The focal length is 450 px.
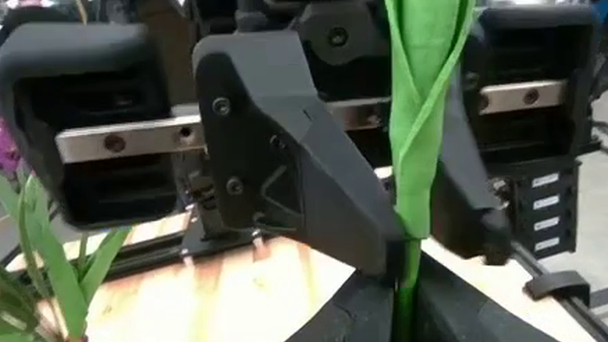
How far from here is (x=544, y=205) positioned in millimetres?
722

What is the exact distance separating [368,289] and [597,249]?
6.820ft

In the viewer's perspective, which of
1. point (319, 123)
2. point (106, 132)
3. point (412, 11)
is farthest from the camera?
point (106, 132)

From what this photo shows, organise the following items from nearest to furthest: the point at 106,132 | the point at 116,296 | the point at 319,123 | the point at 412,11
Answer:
the point at 412,11
the point at 319,123
the point at 106,132
the point at 116,296

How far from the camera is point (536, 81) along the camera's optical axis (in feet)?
0.509

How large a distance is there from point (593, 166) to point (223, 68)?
283.2 centimetres

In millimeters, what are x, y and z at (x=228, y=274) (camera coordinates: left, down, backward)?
(103, 146, -646)

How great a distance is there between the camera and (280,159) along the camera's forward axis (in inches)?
5.22

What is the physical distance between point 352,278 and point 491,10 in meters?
0.108

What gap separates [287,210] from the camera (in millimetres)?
122

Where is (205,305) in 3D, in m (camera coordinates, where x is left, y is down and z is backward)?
(0.125, 0.173, -0.591)

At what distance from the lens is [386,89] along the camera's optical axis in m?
0.156

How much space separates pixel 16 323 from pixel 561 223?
2.498ft

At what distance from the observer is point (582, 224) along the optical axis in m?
1.929

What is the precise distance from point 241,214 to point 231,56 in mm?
47

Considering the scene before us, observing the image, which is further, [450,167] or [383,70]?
[383,70]

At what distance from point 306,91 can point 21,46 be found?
0.076 meters

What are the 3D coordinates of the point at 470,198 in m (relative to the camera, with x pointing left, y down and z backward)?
(-0.032, 0.005, -0.084)

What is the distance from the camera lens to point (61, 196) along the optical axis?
145 mm

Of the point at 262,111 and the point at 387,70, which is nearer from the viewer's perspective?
the point at 262,111

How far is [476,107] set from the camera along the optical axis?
0.150m

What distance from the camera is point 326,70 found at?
0.153m

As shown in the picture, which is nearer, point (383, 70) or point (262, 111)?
point (262, 111)
